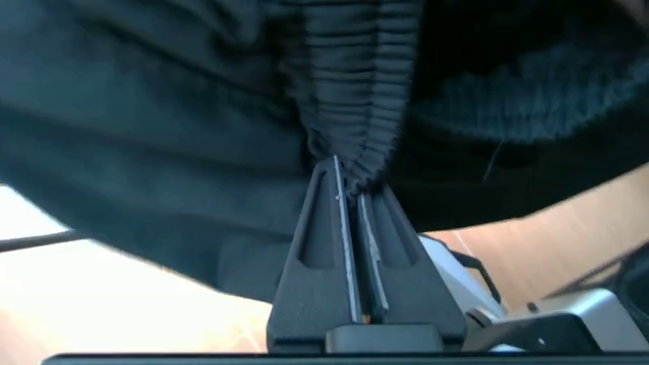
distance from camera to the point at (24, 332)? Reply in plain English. It's about 1.144 m away.
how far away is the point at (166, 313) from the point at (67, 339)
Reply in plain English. Just about 0.357 m.
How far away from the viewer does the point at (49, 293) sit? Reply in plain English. Looks like 1.169 m.
